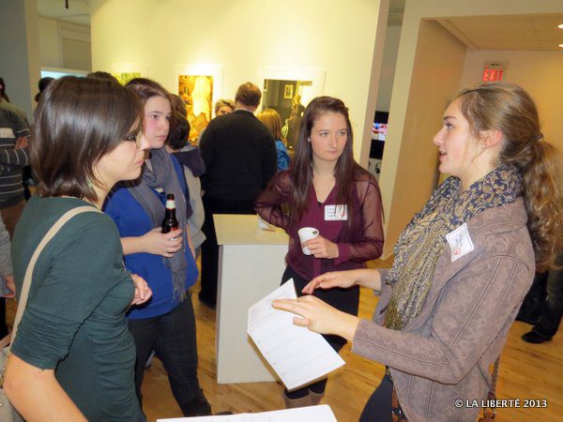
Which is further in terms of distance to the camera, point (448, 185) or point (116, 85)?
point (448, 185)

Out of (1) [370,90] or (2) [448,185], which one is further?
(1) [370,90]

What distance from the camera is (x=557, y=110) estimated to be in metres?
5.70

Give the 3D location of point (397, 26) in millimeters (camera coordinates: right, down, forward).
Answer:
(2272, -3615, 7062)

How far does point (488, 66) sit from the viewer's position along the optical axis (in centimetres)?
606

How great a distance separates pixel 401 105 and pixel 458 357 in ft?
13.2

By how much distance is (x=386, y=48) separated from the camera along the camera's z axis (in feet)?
24.0

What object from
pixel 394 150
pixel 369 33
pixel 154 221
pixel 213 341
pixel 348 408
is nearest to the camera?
pixel 154 221

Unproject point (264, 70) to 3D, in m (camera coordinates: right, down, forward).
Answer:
(-0.23, -1.82, 4.68)

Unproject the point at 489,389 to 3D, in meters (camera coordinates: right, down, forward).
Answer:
(0.61, 0.52, 1.06)

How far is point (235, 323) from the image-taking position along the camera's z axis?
229 cm

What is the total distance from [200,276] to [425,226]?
10.6ft

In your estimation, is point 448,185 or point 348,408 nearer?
point 448,185

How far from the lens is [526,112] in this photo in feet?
3.05

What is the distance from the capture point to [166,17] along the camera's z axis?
5691mm

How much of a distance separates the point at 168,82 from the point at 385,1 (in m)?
3.72

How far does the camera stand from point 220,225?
2.41 metres

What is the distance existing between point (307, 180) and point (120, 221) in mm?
867

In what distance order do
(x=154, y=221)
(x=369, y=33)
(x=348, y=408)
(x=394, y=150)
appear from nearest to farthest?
1. (x=154, y=221)
2. (x=348, y=408)
3. (x=369, y=33)
4. (x=394, y=150)

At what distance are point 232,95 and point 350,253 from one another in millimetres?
4117

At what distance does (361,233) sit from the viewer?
5.75ft

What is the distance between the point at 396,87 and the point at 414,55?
0.39 meters

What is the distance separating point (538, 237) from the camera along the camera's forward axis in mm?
923
